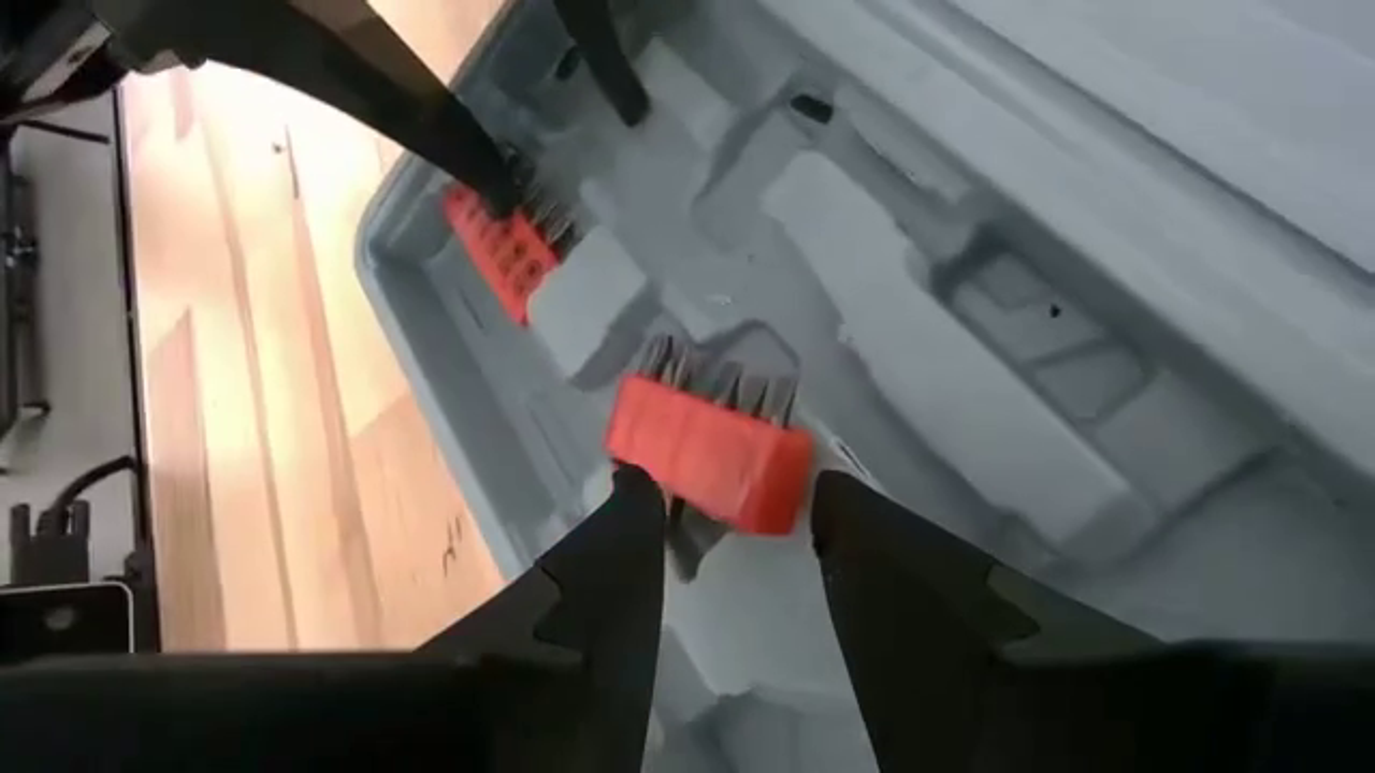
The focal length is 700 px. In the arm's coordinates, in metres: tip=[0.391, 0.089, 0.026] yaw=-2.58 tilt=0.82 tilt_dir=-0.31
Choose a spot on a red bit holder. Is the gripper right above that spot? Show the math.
Red bit holder: at (710, 449)
Where the gripper would land: (791, 512)
Gap right in the picture: about -0.014 m
Gap up in the picture: about 0.012 m
Picture right, in the arm's axes = (cos(yaw), sin(yaw)) = (cos(-2.58), sin(-2.58)) = (-0.846, -0.533)
Picture up, in the arm's axes = (-sin(yaw), cos(yaw)) = (0.533, -0.846)
Move = gap right * picture right + gap up * picture up = -0.014 * (-0.846, -0.533) + 0.012 * (0.533, -0.846) = (0.018, -0.003) m
Target = tip + move = (0.391, 0.089) + (0.018, -0.003) = (0.409, 0.086) m
Distance to move = sqrt(0.018^2 + (-0.003)^2) = 0.018 m
Lined up (within 0.02 m)? 0.018 < 0.02, so yes
